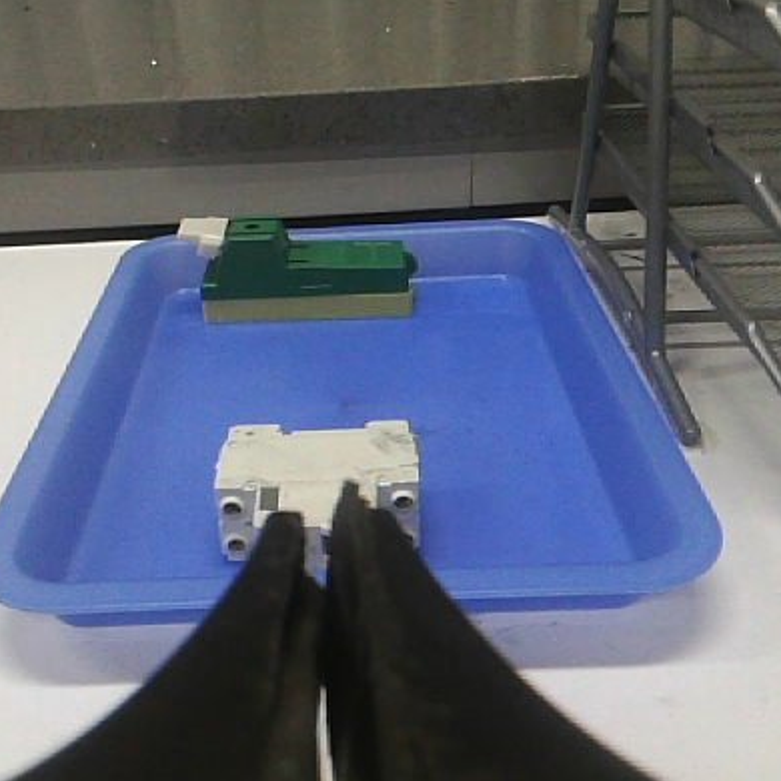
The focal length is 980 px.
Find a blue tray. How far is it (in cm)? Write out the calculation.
Pixel: (93, 463)
Edges: (36, 429), (661, 410)
Size in the image = √((661 − 36)² + (429 − 410)²) = 625 px
True size ≈ 26.1 cm
Distance from the camera = focal length × true size / size in the image = 980 × 26.1 / 625 = 40.9 cm
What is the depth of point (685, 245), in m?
0.44
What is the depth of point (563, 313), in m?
0.50
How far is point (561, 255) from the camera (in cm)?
54.9
